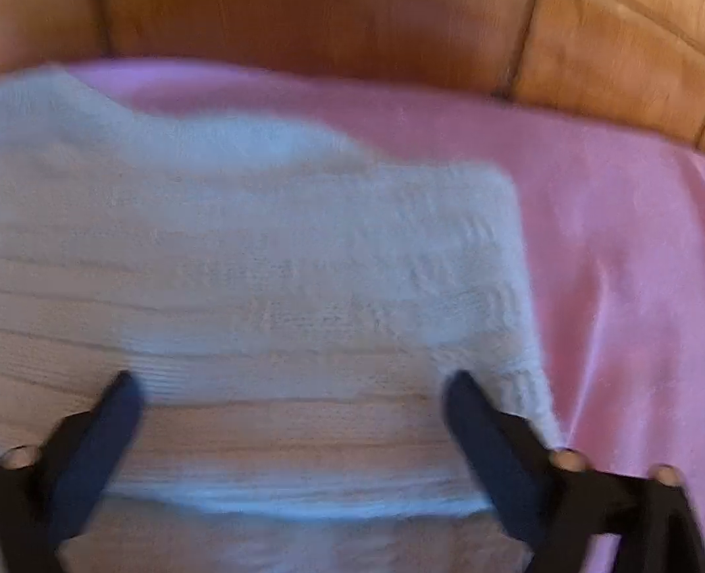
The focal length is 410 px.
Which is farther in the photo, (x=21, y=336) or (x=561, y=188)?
(x=561, y=188)

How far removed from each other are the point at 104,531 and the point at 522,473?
120 mm

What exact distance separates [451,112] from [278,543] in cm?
30.7

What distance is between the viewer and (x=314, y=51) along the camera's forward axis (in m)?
0.317

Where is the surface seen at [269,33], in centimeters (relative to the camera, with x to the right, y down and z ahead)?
(-6.5, -21.9, 29.7)

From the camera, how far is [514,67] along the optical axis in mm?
351

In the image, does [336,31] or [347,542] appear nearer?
[347,542]

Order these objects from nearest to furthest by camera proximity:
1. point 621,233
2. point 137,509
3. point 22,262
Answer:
1. point 137,509
2. point 22,262
3. point 621,233

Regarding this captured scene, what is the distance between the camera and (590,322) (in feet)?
0.603

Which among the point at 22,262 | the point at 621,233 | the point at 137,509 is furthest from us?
the point at 621,233

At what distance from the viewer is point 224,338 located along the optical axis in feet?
0.450

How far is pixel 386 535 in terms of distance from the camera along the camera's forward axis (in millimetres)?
111

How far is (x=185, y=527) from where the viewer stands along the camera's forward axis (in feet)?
0.331

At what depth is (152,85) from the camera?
0.883 ft

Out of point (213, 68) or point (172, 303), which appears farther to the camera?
point (213, 68)

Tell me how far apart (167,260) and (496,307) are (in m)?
0.132

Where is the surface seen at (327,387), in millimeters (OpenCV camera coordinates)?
(-8, 34, 132)

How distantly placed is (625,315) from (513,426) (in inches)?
6.00

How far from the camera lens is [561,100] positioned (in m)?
0.384

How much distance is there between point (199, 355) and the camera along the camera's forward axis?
132 millimetres

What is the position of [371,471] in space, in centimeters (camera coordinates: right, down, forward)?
(0.8, 5.8, 11.8)

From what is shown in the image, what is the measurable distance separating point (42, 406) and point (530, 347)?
0.180 meters

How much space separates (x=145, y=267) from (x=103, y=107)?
12.5 centimetres
